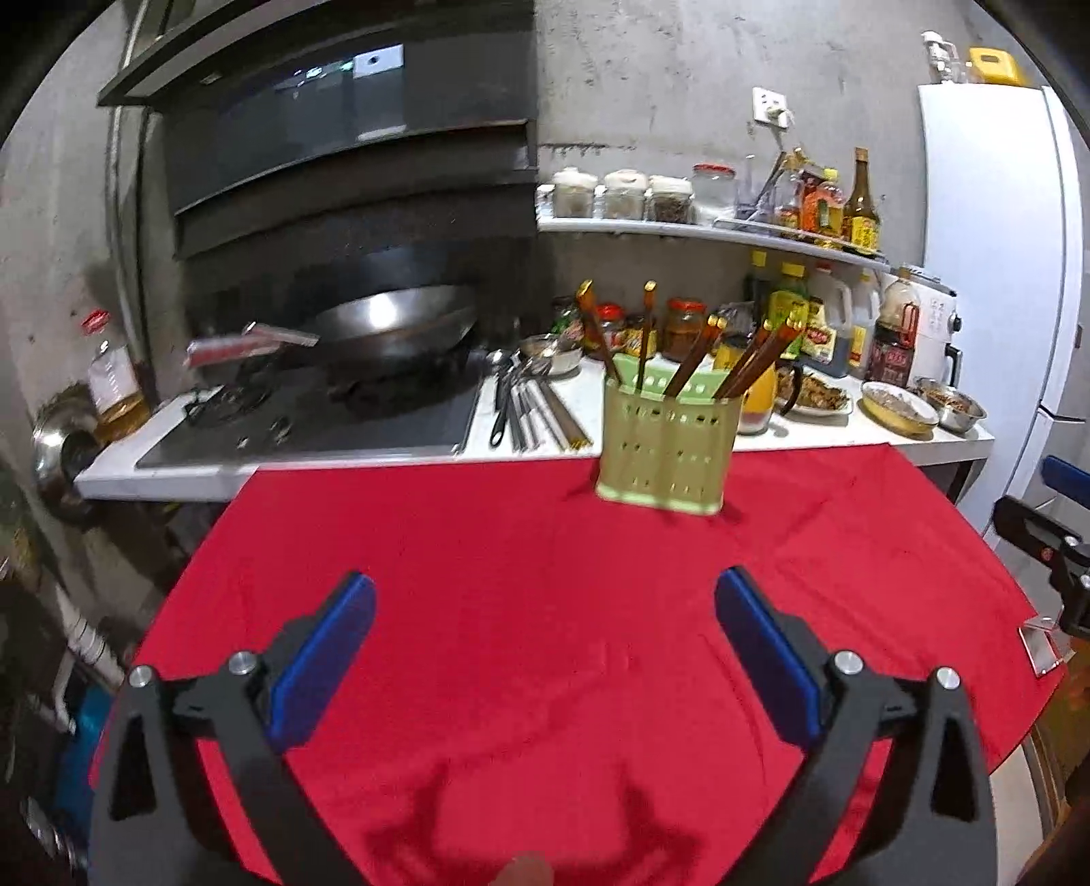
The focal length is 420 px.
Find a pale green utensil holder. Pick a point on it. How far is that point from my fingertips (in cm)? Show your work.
Where the fingertips would meet: at (543, 568), depth ≈ 13.1 cm
Pale green utensil holder: at (664, 450), depth ≈ 40.4 cm
Ahead = object depth - fingertip depth = 40.4 - 13.1 = 27.3 cm
Right of the fingertips ≈ 11.9 cm
Down from the fingertips ≈ -4.3 cm
Straight-line distance = √(ahead² + right² + down²) = √(27.3² + 11.9² + (-4.3)²) = 30.1 cm
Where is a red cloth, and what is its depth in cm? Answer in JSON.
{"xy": [546, 687], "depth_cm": 26.6}
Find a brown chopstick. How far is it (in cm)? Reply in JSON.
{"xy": [584, 294], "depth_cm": 30.7}
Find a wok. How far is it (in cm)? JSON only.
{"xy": [342, 327], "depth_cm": 71.8}
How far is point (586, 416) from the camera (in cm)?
63.4
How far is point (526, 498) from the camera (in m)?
0.455
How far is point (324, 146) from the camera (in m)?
0.575
